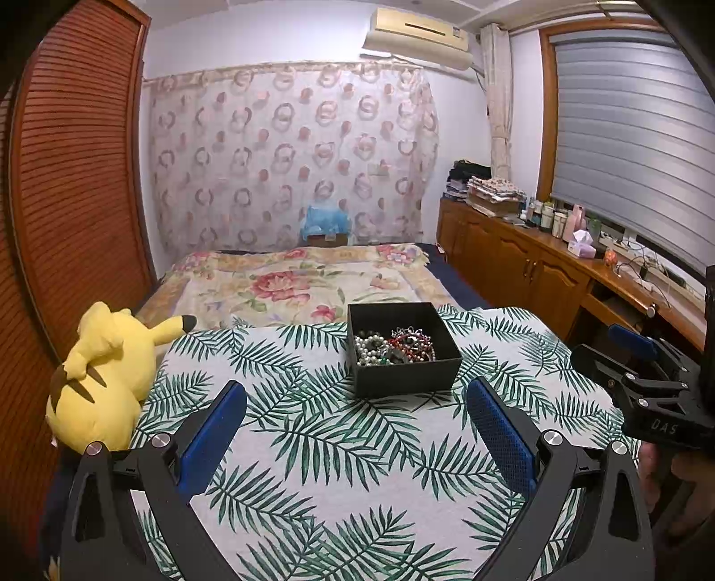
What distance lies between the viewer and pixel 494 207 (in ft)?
5.24

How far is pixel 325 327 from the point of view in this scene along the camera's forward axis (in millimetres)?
443

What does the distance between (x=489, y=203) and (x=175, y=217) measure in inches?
93.29

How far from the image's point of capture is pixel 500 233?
1.56 metres

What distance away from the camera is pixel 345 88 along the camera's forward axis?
1.61 metres

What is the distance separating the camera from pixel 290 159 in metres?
1.83

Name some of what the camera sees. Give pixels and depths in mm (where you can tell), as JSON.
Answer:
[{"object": "palm-leaf tablecloth", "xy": [340, 447], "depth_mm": 265}, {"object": "open black box", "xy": [405, 347]}]

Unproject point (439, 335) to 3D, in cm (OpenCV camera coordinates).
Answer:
(11.6, 4.4, 37.6)

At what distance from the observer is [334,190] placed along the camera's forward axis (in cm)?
203.2

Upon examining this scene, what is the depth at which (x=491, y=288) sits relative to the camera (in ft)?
5.63

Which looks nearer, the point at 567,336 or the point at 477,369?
the point at 477,369

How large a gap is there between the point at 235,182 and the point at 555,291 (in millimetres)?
2224

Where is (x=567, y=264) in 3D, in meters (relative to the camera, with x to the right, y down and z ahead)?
(1.052, -0.199, 1.075)

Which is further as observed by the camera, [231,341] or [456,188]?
[456,188]

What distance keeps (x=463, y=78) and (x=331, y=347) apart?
8.495 ft

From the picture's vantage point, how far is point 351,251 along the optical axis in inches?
59.22

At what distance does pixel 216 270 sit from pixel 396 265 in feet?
3.04

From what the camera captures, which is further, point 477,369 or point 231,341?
point 231,341
